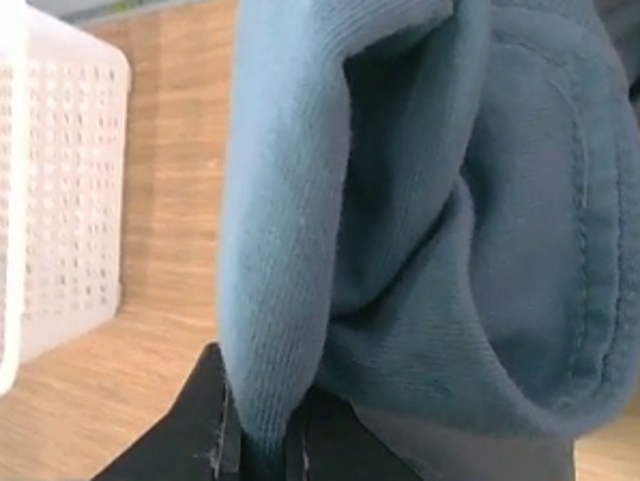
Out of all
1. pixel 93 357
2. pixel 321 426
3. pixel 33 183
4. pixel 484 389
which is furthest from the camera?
pixel 93 357

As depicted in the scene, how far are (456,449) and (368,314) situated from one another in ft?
0.077

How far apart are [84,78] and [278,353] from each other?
1.545ft

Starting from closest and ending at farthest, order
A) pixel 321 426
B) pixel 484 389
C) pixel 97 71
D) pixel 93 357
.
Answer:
pixel 321 426
pixel 484 389
pixel 97 71
pixel 93 357

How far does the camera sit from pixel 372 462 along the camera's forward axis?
0.086 metres

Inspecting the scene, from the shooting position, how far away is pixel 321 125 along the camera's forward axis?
10.2cm

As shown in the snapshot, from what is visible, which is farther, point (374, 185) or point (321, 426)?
point (374, 185)

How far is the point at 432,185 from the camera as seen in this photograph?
0.120 meters

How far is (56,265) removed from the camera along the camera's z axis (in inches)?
20.94

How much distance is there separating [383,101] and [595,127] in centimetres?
5.2

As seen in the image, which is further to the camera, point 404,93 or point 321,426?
point 404,93

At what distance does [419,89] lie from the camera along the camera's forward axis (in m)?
0.120

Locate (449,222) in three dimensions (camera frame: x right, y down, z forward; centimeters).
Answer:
(1.9, -0.3, 12.3)

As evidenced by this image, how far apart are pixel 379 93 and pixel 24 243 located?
0.420 m

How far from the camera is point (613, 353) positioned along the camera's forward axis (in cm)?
15.0

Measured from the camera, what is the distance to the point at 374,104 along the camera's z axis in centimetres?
12.5

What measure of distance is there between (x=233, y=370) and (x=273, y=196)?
2.3 cm

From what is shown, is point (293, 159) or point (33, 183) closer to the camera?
point (293, 159)

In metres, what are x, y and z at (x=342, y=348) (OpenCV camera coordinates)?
(0.003, 0.016, 0.123)

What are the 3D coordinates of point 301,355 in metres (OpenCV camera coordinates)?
(-0.002, 0.014, 0.105)

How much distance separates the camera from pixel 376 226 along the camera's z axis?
0.407ft

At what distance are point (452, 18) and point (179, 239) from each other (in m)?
0.457

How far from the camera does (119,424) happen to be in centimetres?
62.1
